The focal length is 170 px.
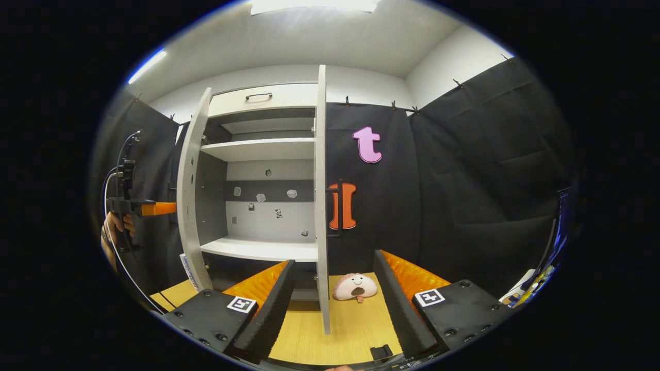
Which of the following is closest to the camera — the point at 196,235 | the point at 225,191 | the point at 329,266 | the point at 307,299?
the point at 196,235

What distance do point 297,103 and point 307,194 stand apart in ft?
1.549

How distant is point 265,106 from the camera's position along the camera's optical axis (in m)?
0.531

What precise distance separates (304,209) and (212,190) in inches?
18.00

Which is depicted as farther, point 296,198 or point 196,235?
point 296,198

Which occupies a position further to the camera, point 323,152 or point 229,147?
point 229,147

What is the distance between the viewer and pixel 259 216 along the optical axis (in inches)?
29.98

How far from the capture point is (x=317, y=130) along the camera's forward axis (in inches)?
11.20

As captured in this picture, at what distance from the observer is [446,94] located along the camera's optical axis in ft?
2.344

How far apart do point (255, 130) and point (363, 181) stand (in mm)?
709

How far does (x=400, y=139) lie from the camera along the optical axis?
3.335 ft

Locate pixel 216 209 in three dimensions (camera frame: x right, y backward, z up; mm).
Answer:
(-535, -633, -106)

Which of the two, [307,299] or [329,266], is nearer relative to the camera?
[307,299]

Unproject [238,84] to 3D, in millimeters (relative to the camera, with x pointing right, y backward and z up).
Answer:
(-1158, -1410, 1501)

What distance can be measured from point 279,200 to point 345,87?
1673 millimetres

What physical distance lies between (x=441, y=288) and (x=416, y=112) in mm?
1349

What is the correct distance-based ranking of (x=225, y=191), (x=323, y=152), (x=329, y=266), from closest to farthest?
1. (x=323, y=152)
2. (x=225, y=191)
3. (x=329, y=266)

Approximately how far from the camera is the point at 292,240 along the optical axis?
75.1 cm

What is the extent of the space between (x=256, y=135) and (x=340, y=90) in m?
1.339

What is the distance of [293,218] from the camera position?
77.6cm

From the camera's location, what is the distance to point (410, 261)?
0.884m

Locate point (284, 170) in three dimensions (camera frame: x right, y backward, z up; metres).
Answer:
(-0.227, -0.790, 0.105)

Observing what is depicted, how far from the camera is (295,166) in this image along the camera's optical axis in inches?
31.34
